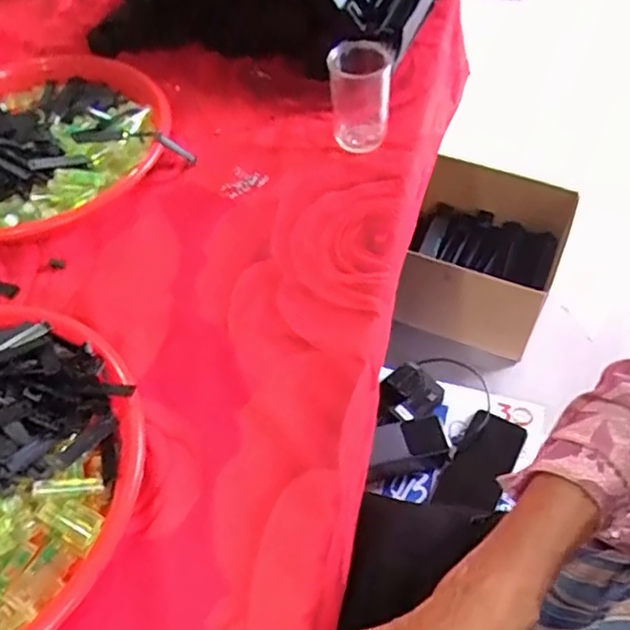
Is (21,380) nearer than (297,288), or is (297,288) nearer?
(21,380)

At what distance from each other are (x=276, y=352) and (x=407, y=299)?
1.717ft

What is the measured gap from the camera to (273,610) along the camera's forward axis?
34.5 cm

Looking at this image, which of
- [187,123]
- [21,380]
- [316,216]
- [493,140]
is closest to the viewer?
[21,380]

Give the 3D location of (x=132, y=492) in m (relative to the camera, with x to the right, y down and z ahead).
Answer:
(-0.111, 0.108, 0.379)

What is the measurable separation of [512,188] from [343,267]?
670mm

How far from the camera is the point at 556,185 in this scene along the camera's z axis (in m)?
1.01

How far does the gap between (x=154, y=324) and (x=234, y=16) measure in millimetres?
332

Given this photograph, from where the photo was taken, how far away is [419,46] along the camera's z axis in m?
0.62

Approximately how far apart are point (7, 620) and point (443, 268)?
694 millimetres

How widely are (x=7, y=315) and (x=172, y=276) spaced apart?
4.80 inches

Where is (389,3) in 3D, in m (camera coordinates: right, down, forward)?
(0.071, -0.296, 0.592)

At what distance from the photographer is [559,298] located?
88.9 cm

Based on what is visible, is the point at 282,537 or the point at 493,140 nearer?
the point at 282,537

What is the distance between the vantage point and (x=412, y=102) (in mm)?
564

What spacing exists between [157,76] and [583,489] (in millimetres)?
543

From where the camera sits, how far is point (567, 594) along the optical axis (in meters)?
0.34

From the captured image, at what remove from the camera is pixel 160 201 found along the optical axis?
53.8cm

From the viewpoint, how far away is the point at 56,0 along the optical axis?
0.77 metres

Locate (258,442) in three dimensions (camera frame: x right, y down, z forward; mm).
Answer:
(-37, 84, 411)

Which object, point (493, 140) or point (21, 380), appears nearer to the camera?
point (21, 380)

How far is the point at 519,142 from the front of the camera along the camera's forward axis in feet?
2.90

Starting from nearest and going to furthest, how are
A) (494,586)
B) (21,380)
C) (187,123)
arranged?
(494,586) < (21,380) < (187,123)
